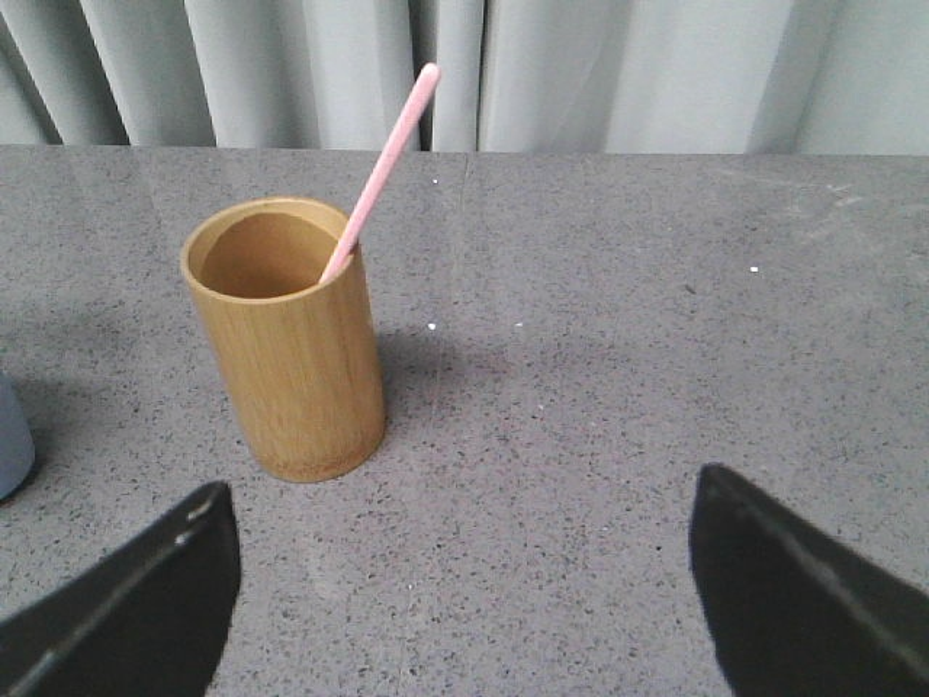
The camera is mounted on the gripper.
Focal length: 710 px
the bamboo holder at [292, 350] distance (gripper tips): 0.212 m
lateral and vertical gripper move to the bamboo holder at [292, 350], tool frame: left 0.078 m and down 0.047 m
